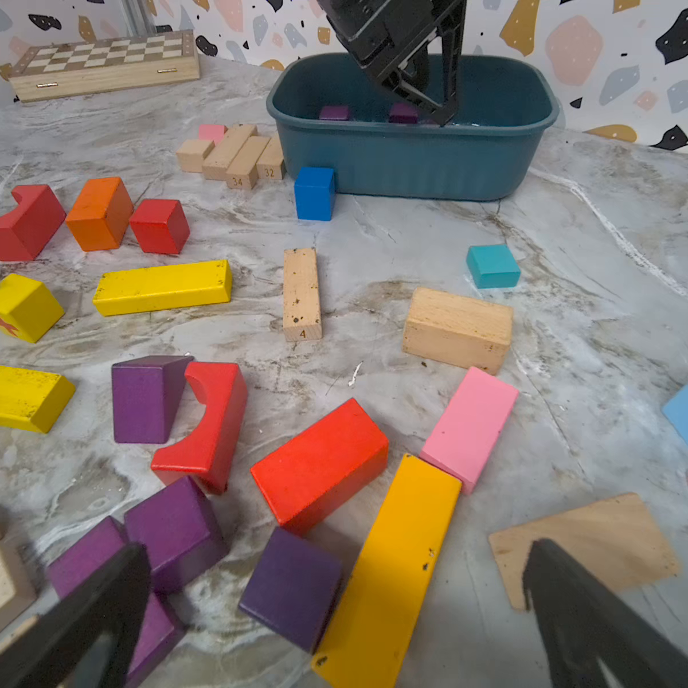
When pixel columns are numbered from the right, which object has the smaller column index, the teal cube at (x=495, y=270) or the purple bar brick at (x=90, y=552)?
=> the teal cube
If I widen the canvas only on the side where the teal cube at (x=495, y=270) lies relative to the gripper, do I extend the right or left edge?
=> right
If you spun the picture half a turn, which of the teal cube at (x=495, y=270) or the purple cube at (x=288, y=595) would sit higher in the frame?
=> the purple cube
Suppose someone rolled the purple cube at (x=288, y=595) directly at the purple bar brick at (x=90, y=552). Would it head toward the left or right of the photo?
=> left
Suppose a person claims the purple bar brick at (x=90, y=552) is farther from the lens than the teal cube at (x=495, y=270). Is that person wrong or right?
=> wrong
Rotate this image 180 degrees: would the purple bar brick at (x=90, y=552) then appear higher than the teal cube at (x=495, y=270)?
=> yes
